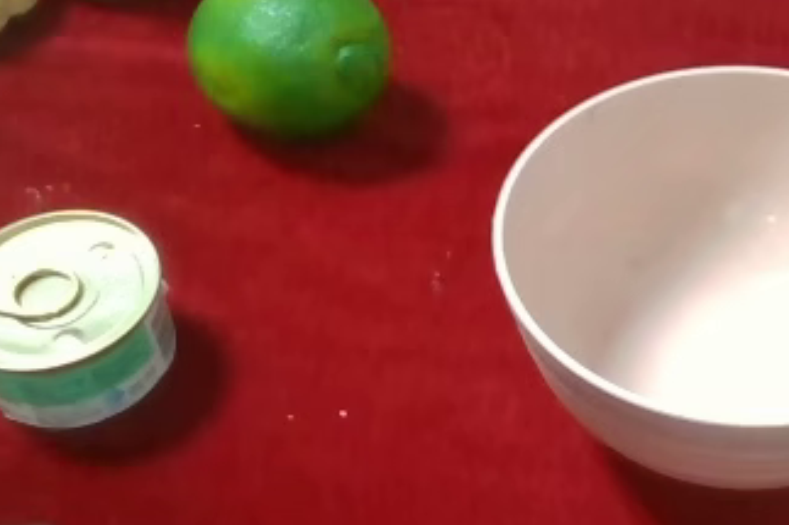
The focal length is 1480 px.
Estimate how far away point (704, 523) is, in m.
0.445
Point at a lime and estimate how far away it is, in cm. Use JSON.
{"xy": [291, 47], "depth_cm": 52.7}
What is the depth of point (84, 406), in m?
0.466
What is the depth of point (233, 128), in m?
0.576
